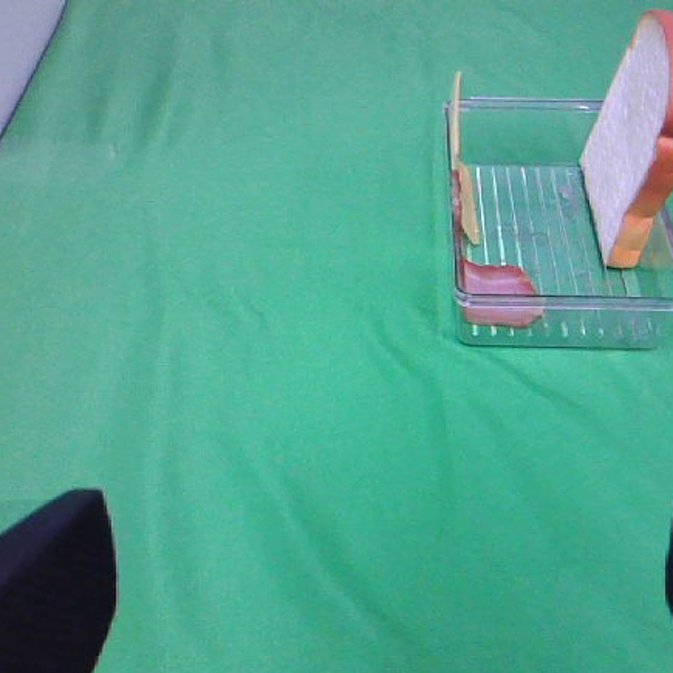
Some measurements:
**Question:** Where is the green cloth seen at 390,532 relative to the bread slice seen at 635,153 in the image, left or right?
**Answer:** Left.

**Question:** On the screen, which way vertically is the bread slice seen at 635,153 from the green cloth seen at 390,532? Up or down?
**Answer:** Up.

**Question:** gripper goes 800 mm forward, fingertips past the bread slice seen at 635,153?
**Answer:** Yep.

